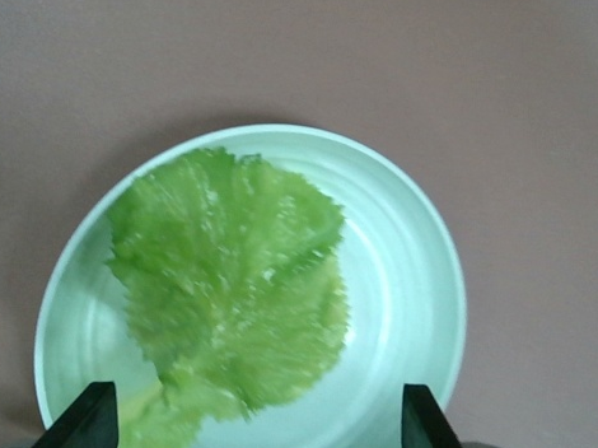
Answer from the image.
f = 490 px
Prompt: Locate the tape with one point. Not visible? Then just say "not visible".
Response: not visible

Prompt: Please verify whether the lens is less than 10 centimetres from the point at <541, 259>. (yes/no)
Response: no

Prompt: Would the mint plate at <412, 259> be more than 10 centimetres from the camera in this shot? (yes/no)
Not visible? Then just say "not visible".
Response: yes

